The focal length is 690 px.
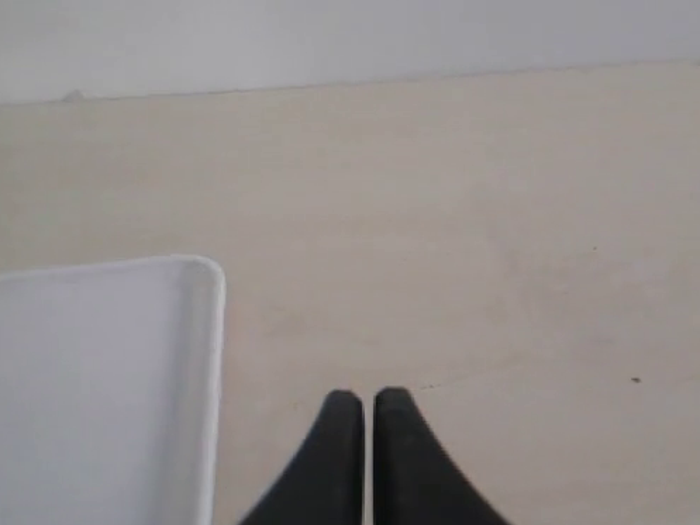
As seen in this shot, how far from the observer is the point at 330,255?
0.450 m

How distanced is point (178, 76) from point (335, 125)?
0.569 feet

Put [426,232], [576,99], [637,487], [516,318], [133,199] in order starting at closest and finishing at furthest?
[637,487] < [516,318] < [426,232] < [133,199] < [576,99]

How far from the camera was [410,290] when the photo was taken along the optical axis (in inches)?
16.29

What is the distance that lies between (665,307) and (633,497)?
13.2cm

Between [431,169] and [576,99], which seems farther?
[576,99]

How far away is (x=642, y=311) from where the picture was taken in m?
0.386

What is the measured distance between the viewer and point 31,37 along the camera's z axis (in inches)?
25.24

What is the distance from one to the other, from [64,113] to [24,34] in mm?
75

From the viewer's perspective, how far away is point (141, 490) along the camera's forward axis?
0.312 m

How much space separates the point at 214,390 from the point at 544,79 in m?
0.460

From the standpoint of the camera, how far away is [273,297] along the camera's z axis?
0.418 m

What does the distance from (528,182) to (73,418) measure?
33.8cm

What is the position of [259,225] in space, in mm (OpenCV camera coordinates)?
(-63, -25, 484)

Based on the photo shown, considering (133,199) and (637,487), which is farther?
(133,199)

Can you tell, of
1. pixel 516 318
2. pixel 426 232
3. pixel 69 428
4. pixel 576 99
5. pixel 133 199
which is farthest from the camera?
pixel 576 99

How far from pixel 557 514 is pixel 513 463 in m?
0.029

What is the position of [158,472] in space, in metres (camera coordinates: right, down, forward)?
(-0.086, 0.095, 0.319)

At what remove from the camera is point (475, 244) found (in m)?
0.449

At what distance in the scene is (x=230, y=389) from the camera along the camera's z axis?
359mm

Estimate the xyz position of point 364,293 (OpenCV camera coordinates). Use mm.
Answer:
(8, 19, 416)

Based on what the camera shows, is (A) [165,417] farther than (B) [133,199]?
No

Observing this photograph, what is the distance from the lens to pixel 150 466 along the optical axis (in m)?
0.322
